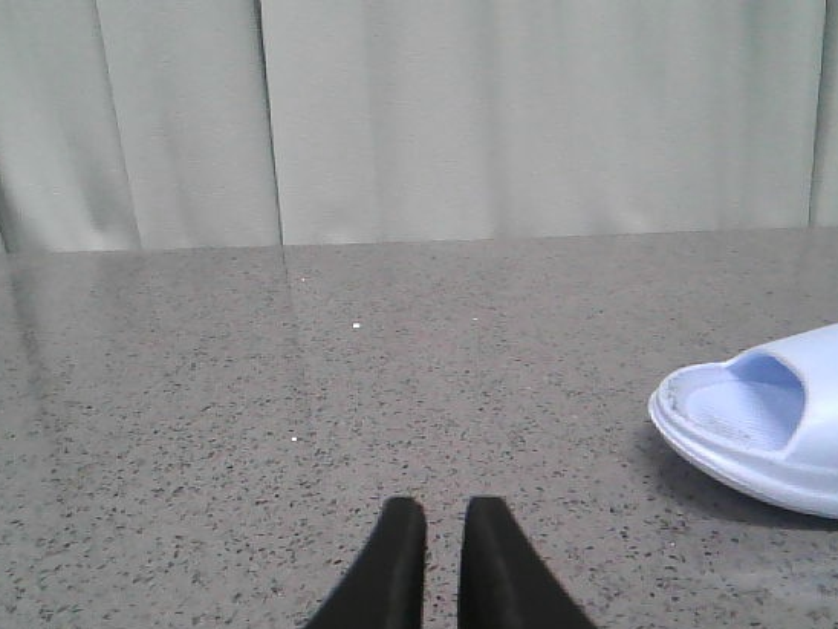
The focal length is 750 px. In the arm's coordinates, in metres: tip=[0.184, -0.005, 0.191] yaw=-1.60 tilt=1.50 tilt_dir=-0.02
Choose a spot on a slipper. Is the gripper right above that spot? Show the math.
Slipper: pixel (818, 429)
Where the gripper would land: below the picture
Error right in the picture ≈ 0.123 m
Error up in the picture ≈ 0.126 m
Picture right, in the arm's axes = (cos(yaw), sin(yaw)) = (cos(-1.60), sin(-1.60)) = (-0.029, -1.000)
Picture up, in the arm's axes = (-sin(yaw), cos(yaw)) = (1.000, -0.029)
Move = error right × picture right + error up × picture up = 0.123 × (-0.029, -1.000) + 0.126 × (1.000, -0.029) = (0.122, -0.127) m
Goal = tip + move = (0.184, -0.005) + (0.122, -0.127) = (0.306, -0.132) m
Distance to move = √(0.122² + (-0.127)²) = 0.176 m
Lined up (within 0.02 m)? 0.176 ≥ 0.02, so no
